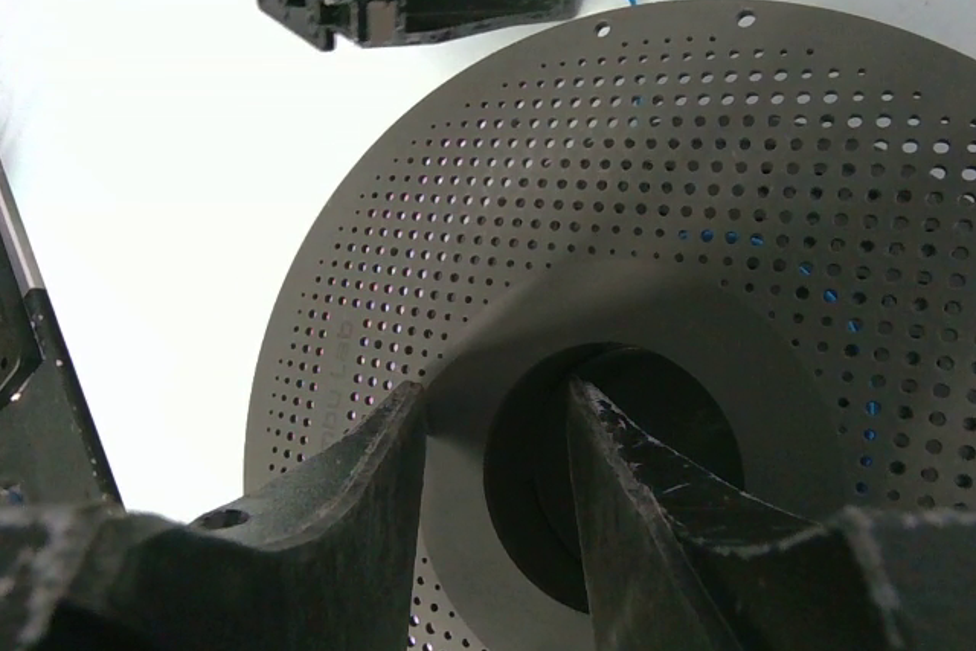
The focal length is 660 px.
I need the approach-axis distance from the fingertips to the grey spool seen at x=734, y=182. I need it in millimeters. 19mm.
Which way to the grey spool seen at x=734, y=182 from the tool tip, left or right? That's right.
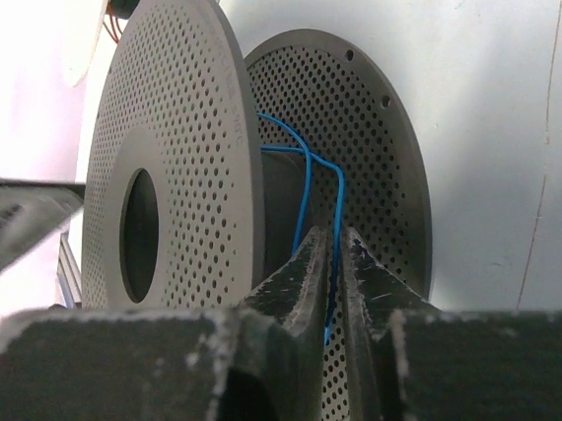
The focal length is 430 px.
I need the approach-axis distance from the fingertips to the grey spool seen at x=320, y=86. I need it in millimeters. 73mm.
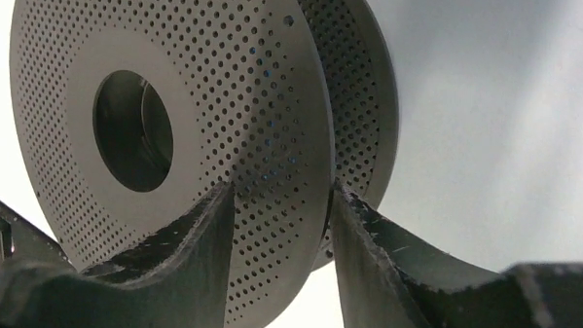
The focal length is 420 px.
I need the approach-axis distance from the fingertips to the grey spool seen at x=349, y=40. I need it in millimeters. 66mm.
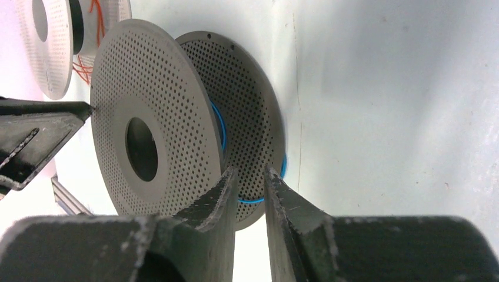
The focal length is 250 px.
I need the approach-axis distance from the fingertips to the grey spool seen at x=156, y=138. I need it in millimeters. 37mm.
